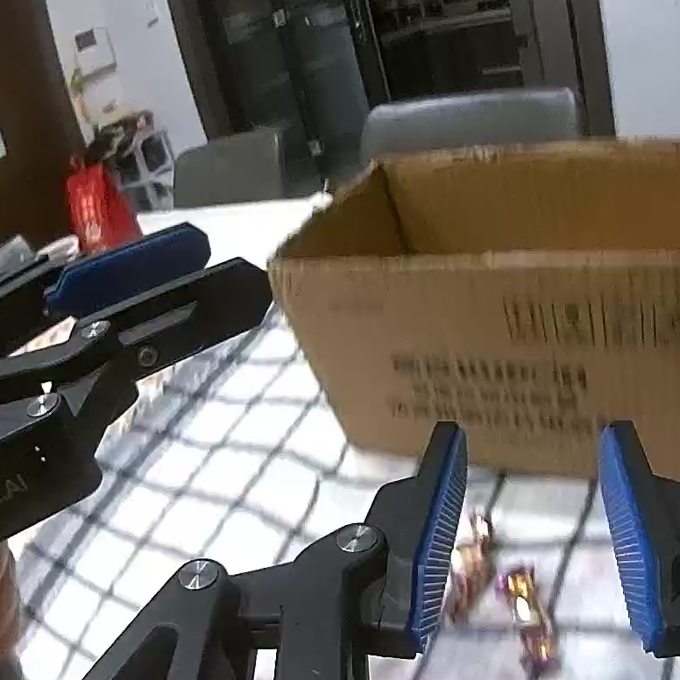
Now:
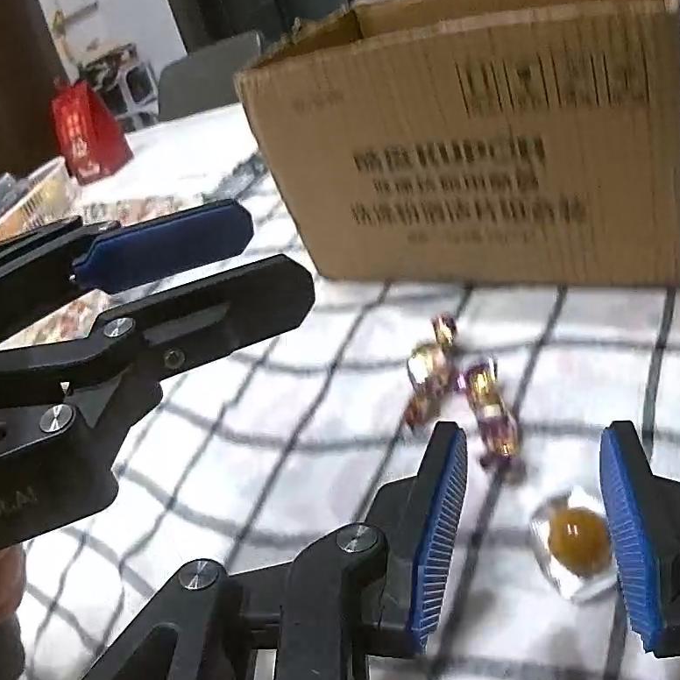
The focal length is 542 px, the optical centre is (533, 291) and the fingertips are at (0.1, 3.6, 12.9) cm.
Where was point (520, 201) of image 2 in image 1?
[558, 417]
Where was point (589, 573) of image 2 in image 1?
out of view
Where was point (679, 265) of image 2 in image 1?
out of view
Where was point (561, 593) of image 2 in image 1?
out of view
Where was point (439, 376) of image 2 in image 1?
[477, 572]
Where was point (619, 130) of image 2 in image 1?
[663, 367]
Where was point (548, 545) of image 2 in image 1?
out of view
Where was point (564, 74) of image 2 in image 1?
[613, 317]
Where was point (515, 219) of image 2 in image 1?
[552, 430]
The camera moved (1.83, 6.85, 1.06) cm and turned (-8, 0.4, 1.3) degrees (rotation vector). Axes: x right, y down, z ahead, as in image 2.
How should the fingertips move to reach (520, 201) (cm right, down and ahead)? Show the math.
In image 1: (558, 417)
Lens distortion: small
With the camera's turn undone = (558, 417) rotated by (8, -0.4, -1.3) degrees = (556, 339)
Shift in y = 339 - 201 = 138 px
Pixels from centre = 339 - 291 = 48 px
Depth = (focal length · move down - pixels from centre · move ahead) / shift = (542 · 6.85 - 48 · 1.06) / 138 = (3712.7 - 50.88) / 138 = 3661.82 / 138 = 26.5 cm
Right of the camera = (x - centre x) · depth / focal length = (520 - 533) · 26.5 / 542 = -0.6 cm
Down from the camera = (y - centre y) · depth / focal length = (201 - 291) · 26.5 / 542 = -4.4 cm
Offset = (right, down, depth) - fingertips = (-0.6, -4.4, 26.5) - (0.1, 3.6, 12.9) = (-0.7, -8.0, 13.6) cm
Between the fingers? no
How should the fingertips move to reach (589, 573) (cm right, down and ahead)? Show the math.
In image 1: out of view, so can't triangulate
Depth ≈ 17.9 cm
Right of the camera ≈ 2.1 cm
Down from the camera ≈ 10.4 cm
Offset = (right, down, depth) - fingertips = (2.1, 10.4, 17.9) - (0.1, 3.6, 12.9) = (2.0, 6.8, 5.0) cm
Between the fingers? no
